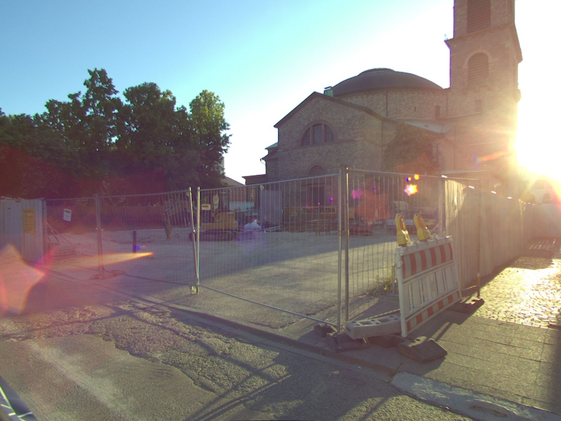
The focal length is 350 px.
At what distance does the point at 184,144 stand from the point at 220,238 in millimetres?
37557

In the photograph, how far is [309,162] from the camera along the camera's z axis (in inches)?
2212

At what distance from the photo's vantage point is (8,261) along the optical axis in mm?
11734

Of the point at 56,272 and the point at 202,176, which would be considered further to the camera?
the point at 202,176

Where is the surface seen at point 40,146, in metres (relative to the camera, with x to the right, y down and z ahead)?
(-18.18, -4.74, 26.14)

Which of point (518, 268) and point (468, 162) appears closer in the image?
point (518, 268)

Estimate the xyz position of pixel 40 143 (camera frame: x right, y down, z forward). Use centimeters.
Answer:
(-1895, -513, 2725)

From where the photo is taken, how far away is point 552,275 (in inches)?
322

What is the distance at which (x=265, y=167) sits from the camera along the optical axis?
70716mm

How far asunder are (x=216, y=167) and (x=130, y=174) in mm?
28193

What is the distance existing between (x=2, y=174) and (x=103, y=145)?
27.6ft

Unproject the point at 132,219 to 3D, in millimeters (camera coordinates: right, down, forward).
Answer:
(-14828, 866, 34839)

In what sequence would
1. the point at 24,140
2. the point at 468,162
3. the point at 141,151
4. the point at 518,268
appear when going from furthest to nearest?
the point at 468,162, the point at 141,151, the point at 24,140, the point at 518,268

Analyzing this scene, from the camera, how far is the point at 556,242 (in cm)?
1826

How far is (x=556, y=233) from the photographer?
21565mm

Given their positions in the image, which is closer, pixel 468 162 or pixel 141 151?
pixel 141 151

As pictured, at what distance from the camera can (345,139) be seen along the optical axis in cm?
5218

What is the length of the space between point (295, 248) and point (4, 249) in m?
11.2

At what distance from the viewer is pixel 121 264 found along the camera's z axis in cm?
1007

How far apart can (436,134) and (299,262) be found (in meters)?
47.6

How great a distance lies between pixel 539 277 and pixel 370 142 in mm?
46305

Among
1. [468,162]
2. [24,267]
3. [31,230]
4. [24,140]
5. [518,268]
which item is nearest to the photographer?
[518,268]

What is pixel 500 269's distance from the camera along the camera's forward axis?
29.6 ft
